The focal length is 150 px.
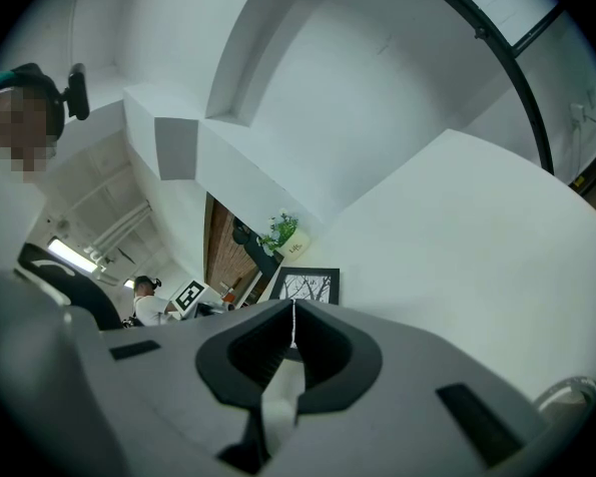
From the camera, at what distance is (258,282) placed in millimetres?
1539

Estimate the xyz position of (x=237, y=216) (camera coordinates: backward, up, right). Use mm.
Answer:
(-845, 124, -353)

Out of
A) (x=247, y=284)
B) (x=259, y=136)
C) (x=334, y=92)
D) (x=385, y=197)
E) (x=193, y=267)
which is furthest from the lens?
(x=193, y=267)

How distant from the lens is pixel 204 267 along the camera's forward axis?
2.654 m

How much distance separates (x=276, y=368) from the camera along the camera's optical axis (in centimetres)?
8.7

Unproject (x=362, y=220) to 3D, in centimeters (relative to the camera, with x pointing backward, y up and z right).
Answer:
(-36.4, 4.3, 16.2)

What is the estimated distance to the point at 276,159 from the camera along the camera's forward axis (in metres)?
0.606

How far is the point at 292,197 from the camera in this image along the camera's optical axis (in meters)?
0.575

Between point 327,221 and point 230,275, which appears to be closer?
point 327,221

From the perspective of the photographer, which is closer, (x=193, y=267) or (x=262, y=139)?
(x=262, y=139)

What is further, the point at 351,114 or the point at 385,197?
the point at 351,114

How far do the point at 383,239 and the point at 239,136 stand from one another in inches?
26.53

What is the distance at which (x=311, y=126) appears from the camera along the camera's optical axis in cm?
51.1

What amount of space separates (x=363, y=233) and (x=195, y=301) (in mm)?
343

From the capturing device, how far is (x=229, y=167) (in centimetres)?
60.4

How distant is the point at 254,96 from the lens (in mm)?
491

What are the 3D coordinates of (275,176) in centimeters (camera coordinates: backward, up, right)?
(-56.2, 24.2, -8.7)

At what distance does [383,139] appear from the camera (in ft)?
1.444

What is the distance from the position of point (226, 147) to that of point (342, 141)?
18.48 inches

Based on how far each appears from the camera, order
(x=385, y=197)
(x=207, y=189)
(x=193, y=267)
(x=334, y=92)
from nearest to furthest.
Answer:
1. (x=385, y=197)
2. (x=334, y=92)
3. (x=207, y=189)
4. (x=193, y=267)

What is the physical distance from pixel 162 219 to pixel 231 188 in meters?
2.266

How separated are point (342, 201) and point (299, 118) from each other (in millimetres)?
412

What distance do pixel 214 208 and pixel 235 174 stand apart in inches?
32.66
